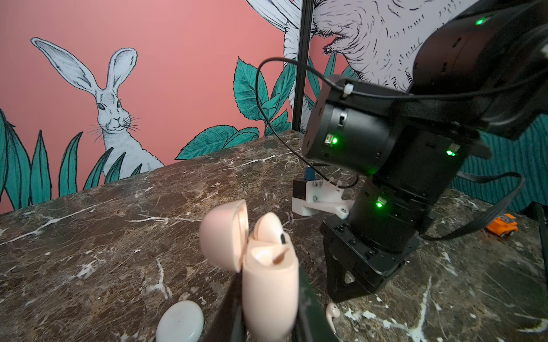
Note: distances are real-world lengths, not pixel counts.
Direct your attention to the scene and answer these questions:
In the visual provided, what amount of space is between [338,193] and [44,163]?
60.3cm

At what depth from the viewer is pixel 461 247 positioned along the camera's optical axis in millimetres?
338

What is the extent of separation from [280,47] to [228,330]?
32.46 inches

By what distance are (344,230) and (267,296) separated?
150mm

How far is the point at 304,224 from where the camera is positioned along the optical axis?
0.375 meters

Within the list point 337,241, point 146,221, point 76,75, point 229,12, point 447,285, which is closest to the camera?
point 337,241

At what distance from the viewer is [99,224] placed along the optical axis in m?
0.361

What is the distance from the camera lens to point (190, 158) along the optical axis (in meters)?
0.640

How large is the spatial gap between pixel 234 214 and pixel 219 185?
420 millimetres

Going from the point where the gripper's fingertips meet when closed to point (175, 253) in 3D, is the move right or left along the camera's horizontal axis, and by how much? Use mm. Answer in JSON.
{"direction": "left", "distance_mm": 150}

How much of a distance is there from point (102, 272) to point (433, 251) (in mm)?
531

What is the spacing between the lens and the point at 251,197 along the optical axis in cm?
44.5

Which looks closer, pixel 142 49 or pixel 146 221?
pixel 146 221

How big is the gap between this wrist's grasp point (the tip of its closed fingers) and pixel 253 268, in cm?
3.4

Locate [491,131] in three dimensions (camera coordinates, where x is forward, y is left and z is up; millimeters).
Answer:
(118, -137, 19)

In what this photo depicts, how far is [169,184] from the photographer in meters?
0.475

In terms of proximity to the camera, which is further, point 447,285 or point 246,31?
point 246,31

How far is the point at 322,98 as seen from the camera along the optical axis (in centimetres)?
15.4

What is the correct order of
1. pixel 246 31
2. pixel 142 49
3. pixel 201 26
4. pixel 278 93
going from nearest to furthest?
pixel 142 49, pixel 201 26, pixel 246 31, pixel 278 93

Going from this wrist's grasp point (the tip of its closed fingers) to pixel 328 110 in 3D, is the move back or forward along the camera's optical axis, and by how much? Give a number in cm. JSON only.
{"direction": "forward", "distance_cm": 4.5}

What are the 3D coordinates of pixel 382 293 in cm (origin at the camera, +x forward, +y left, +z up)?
(26.9, -16.1, -16.9)

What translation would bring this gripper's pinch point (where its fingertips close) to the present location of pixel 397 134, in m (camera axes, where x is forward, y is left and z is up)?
(0.048, -0.097, 0.072)

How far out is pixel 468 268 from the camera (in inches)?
11.98

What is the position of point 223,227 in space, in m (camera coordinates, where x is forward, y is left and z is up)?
(0.071, 0.016, -0.021)

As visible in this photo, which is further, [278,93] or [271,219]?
[278,93]

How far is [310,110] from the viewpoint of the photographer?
855 mm

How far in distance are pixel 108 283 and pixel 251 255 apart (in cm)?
32.1
